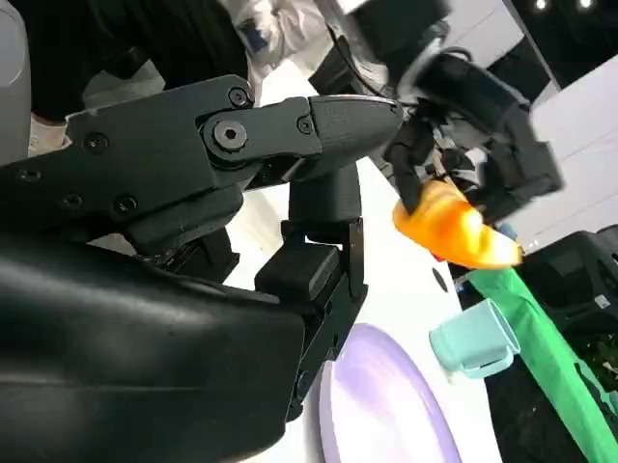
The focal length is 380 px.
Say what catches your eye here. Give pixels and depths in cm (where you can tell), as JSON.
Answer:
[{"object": "held roll", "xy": [449, 226], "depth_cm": 30.3}, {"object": "plate", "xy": [381, 410]}]

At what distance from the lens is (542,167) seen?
0.963ft

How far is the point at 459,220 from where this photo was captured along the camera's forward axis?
11.90 inches

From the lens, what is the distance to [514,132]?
288mm

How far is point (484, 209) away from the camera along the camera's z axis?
31.6 centimetres

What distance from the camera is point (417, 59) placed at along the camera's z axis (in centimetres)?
27.8

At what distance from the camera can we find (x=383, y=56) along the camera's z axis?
278 millimetres

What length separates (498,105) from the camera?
10.87 inches
